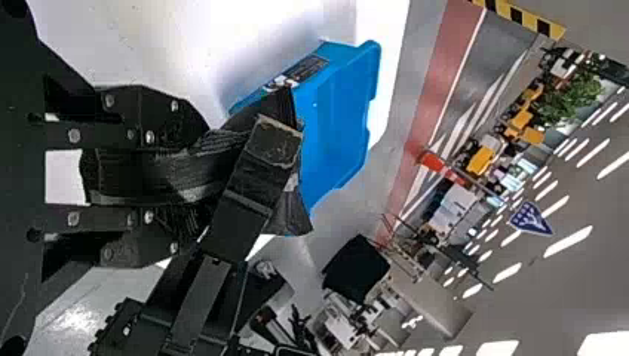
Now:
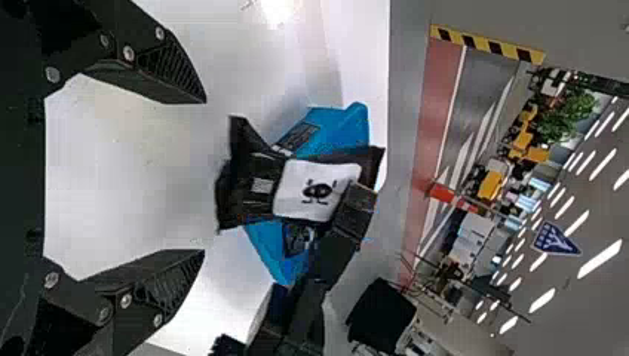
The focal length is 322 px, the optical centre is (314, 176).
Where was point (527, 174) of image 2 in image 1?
[518, 154]
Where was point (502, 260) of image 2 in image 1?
[477, 232]
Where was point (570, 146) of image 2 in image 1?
[565, 131]
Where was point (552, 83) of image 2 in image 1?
[563, 64]
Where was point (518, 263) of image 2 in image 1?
[492, 237]
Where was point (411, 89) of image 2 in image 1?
[421, 49]
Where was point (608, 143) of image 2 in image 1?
[604, 133]
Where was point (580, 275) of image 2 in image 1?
[546, 254]
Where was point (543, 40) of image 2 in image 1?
[567, 14]
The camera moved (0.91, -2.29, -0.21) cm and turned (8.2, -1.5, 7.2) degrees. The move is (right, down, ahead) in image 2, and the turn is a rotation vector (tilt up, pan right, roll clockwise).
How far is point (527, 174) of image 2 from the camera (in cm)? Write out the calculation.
Same point in image 1: (518, 154)
Lens distortion: small
Without the rotation = (518, 154) rotated by (-8.2, 1.5, -7.2) degrees = (527, 174)
Parallax in x = 527 - 527 = 0 px, too small to triangulate
Depth: about 748.8 cm
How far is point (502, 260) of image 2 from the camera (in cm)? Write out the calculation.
Same point in image 1: (477, 232)
Lens distortion: small
Without the rotation = (477, 232) rotated by (-8.2, 1.5, -7.2) degrees = (502, 259)
Parallax in y = 259 - 260 = -1 px, too small to triangulate
Depth: about 666.3 cm
